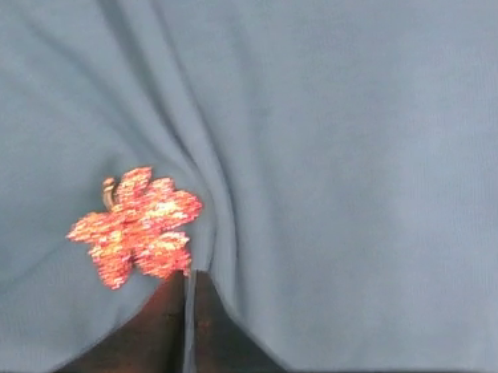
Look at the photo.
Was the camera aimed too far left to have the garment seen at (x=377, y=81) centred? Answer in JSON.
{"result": "yes"}
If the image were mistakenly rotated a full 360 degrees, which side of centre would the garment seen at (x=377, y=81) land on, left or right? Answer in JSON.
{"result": "right"}
